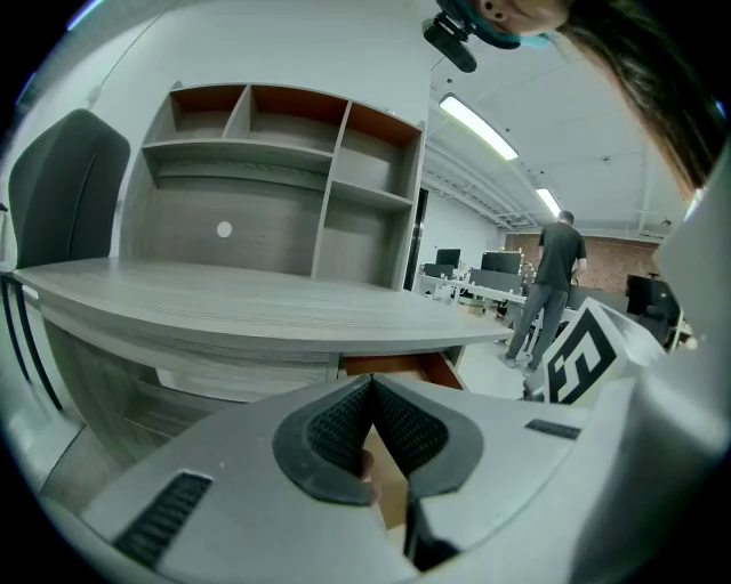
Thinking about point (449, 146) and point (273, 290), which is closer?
point (273, 290)

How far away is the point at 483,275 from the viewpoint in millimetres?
2168

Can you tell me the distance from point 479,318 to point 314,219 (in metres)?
0.526

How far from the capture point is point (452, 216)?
11.471 ft

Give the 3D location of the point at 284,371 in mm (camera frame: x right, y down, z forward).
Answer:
(-90, 91, 171)

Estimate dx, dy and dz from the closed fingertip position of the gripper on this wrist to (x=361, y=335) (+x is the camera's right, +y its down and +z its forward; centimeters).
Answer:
(-1.2, -1.1, 4.5)

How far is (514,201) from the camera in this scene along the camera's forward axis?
9.171 ft

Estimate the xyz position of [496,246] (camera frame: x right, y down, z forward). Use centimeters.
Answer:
(360.1, -120.0, 403.9)

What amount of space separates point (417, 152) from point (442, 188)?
11.156 feet

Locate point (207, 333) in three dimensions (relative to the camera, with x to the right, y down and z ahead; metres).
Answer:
(-0.121, 0.033, 0.102)

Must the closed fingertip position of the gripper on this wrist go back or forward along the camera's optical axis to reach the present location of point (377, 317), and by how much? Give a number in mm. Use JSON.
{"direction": "forward", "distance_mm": 107}

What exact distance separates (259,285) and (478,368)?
5.976ft

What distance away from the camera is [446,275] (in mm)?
2860

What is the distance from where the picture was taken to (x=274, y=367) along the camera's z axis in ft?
0.547

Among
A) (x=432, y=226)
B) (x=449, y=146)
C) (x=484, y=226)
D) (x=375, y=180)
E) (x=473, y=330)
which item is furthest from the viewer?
(x=484, y=226)

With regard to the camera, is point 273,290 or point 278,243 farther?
point 278,243

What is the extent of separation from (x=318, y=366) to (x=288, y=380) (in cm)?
3.9

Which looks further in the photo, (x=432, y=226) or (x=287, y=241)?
(x=432, y=226)

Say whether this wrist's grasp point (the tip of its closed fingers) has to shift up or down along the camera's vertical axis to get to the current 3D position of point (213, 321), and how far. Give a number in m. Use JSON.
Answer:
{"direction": "up", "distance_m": 0.027}

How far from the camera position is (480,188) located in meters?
2.813

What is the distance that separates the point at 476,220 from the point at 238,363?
4.932m

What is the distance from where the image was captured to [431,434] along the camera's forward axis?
0.053m

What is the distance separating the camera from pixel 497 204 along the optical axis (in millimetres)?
3175

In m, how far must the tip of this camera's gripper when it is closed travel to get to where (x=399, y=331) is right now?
0.078

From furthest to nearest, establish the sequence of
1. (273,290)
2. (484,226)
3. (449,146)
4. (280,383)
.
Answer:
(484,226)
(449,146)
(273,290)
(280,383)

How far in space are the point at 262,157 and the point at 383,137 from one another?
417mm

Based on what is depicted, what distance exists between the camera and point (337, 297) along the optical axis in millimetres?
300
